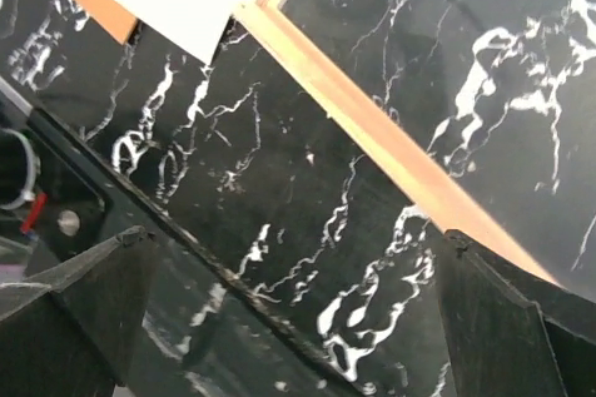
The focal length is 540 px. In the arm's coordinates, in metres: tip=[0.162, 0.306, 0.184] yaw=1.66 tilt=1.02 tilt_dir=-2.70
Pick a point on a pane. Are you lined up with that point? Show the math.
Pane: pixel (562, 15)
Where the gripper would land if lowered straight down: (452, 222)
Offset right in the image ≈ 0.059 m
Offset up in the image ≈ 0.105 m
Image right, in the arm's axes = (cos(yaw), sin(yaw)) = (cos(1.66), sin(1.66)) = (-0.089, 0.996)
Image up, in the arm's axes = (-sin(yaw), cos(yaw)) = (-0.996, -0.089)
Move = offset right × image right + offset up × image up = 0.059 × (-0.089, 0.996) + 0.105 × (-0.996, -0.089) = (-0.110, 0.049) m
Target = tip + move = (0.162, 0.306) + (-0.110, 0.049) = (0.052, 0.355) m
Distance to move = √((-0.110)² + 0.049²) = 0.120 m
Lined up (within 0.02 m)? 0.120 ≥ 0.02, so no
